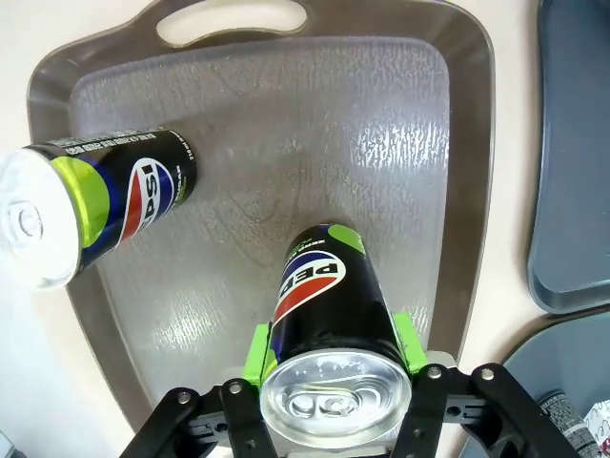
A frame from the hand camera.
How much more remote from the camera is point (75, 407) than the Pepsi can at (328, 314), in centimeters? Return JSON.
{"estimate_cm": 19.9}
How much more remote from the camera is point (264, 391) than point (233, 437), in centimeters? Return JSON.
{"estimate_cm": 2.1}
How much more remote from the camera is point (418, 323) than point (316, 294), in centimeters? Return JSON.
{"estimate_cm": 10.9}
How much more remote from the camera is point (574, 163) than point (61, 191), in centimeters? Return JSON.
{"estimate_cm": 10.1}
